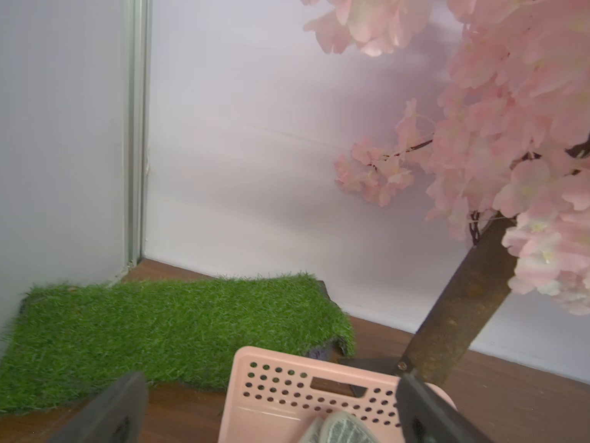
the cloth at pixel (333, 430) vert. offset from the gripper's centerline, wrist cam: 23.2 cm down
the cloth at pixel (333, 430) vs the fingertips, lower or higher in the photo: lower
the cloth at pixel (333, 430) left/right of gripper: right
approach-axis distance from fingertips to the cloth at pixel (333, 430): 9.5 cm
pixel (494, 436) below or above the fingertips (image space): below
